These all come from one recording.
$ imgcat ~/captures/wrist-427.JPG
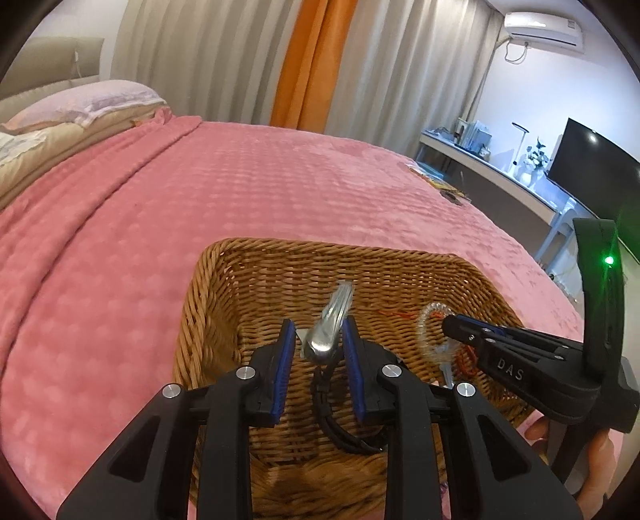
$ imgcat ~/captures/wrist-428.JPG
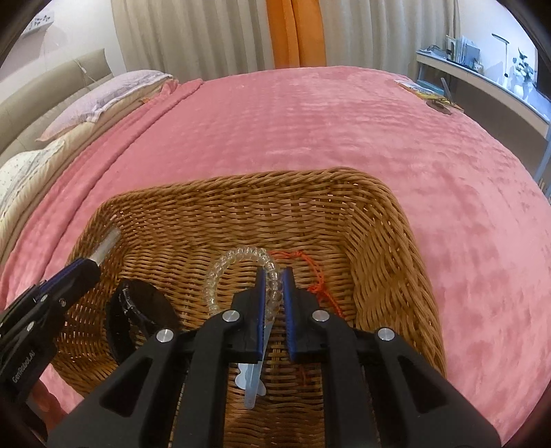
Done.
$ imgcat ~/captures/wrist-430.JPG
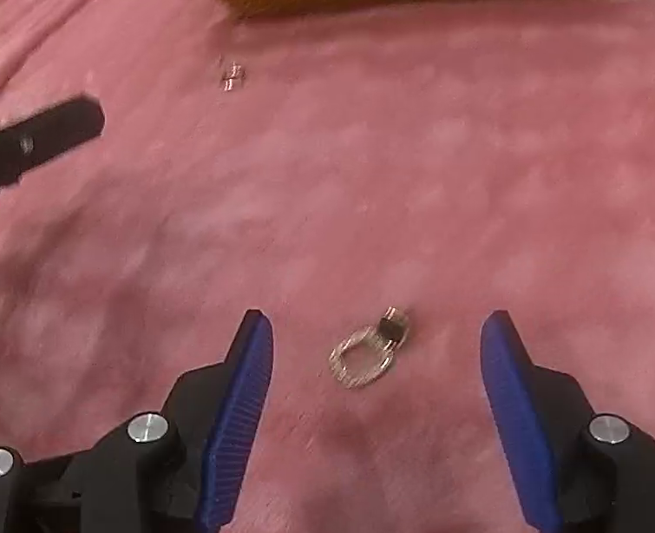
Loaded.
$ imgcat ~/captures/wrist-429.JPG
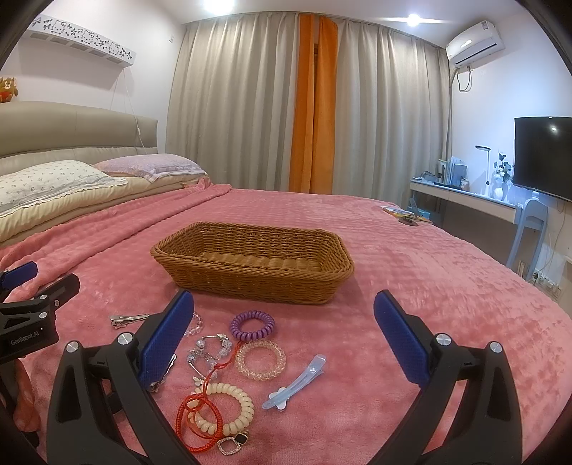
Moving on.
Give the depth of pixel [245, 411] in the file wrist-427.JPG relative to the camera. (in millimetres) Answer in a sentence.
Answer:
That's 63 mm.
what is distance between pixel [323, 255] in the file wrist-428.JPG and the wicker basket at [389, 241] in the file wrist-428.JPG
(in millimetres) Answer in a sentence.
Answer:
They're about 61 mm apart.
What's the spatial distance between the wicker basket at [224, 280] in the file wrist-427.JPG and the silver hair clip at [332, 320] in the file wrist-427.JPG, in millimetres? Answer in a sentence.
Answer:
My estimate is 94 mm.
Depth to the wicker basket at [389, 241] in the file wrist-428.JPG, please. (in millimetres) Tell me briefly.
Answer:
119 mm, roughly.
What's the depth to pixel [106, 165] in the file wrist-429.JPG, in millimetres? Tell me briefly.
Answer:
Roughly 833 mm.
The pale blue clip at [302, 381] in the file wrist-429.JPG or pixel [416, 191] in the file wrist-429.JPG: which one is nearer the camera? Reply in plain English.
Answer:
Looks like the pale blue clip at [302, 381] in the file wrist-429.JPG.
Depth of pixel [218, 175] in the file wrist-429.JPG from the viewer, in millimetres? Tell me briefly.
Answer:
Somewhere near 2111 mm.
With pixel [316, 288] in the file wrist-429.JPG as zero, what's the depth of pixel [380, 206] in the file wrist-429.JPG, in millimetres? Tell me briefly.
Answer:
Roughly 908 mm farther from the camera.
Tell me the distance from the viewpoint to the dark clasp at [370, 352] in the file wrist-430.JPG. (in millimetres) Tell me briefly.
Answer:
Estimated at 152 mm.
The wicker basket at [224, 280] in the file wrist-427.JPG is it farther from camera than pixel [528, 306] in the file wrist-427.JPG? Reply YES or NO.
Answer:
NO
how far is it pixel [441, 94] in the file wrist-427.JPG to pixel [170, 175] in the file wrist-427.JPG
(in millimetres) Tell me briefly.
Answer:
Looks like 2260 mm.
